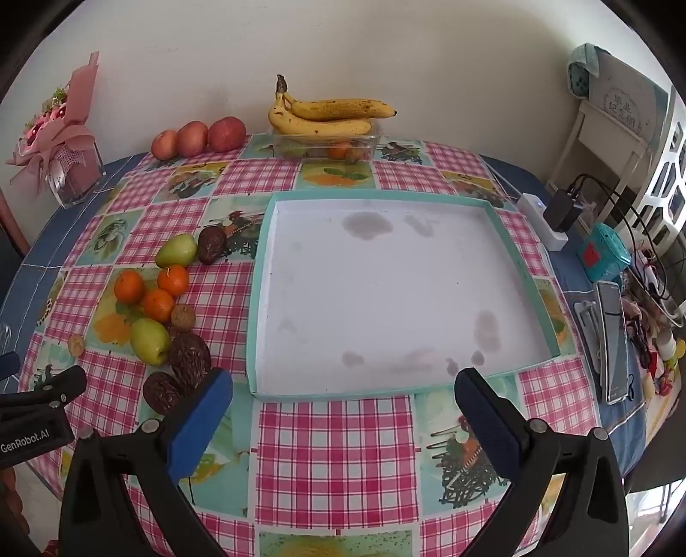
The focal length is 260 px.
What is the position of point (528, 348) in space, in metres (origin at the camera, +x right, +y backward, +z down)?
(0.201, -0.227, 0.059)

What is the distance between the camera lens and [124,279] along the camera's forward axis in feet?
0.70

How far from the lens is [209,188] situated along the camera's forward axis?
1.132 ft

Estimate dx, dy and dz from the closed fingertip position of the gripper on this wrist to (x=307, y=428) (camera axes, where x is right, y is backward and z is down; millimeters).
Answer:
(-28, -55, 67)

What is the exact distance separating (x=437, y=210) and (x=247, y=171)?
0.30 m

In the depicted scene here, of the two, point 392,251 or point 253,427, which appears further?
point 392,251

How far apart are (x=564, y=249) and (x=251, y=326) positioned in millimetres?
493

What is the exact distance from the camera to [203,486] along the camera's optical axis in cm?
14.3

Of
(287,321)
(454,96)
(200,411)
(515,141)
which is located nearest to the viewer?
(200,411)

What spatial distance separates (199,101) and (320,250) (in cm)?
48.6

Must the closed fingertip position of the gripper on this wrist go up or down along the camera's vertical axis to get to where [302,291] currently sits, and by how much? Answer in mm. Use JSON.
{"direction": "up", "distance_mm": 39}

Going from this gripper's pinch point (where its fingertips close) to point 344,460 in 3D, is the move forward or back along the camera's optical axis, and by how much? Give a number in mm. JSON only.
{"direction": "forward", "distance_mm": 41}

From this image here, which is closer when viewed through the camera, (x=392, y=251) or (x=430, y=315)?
(x=430, y=315)

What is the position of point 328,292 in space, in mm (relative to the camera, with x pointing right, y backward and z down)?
(-13, -251, -2)

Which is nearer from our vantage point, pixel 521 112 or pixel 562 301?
pixel 562 301

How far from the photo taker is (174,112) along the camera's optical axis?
40.1cm

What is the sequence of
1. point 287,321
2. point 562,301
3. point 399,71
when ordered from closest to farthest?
point 287,321
point 562,301
point 399,71

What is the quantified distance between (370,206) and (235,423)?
0.28 m

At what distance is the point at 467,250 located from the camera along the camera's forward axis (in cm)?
29.5

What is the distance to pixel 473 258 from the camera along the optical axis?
288mm

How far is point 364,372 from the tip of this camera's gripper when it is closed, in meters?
0.09

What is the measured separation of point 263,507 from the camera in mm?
141

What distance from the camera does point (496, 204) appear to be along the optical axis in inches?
14.13

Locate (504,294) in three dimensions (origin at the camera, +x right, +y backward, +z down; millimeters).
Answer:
(188, -263, -1)

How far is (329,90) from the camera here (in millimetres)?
408

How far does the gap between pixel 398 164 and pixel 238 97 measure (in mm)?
366

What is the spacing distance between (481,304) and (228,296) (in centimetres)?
26.3
